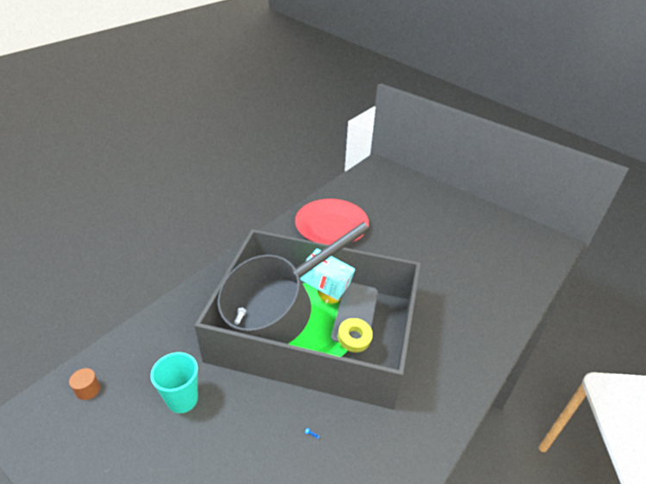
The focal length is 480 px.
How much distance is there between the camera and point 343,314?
103.1cm

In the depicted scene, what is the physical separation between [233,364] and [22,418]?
390 millimetres

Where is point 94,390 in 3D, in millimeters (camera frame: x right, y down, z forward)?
(-436, 284, 932)

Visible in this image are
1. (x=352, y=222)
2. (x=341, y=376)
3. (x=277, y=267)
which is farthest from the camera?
(x=352, y=222)

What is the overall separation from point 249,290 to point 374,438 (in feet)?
1.31

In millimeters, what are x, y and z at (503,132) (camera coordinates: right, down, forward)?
(500, -305, 1325)

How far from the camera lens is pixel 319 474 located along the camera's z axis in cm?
83.9

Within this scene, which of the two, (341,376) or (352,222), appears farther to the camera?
(352,222)

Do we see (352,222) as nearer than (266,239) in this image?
No

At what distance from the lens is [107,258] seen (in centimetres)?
250.3

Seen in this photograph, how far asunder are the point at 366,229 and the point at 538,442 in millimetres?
1390

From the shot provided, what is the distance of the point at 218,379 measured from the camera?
973mm

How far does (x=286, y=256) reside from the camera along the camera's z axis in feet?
3.81

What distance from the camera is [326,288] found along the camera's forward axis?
1032 millimetres

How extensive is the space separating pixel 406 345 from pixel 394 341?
0.502 ft

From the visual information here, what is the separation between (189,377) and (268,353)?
0.16 m

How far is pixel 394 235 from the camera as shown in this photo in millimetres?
1331

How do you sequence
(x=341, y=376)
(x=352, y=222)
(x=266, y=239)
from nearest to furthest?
(x=341, y=376) → (x=266, y=239) → (x=352, y=222)

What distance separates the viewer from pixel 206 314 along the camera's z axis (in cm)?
95.3

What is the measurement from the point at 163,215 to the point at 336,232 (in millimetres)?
1750

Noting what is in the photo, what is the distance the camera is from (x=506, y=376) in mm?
999

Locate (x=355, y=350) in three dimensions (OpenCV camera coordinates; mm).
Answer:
(66, 217, 966)
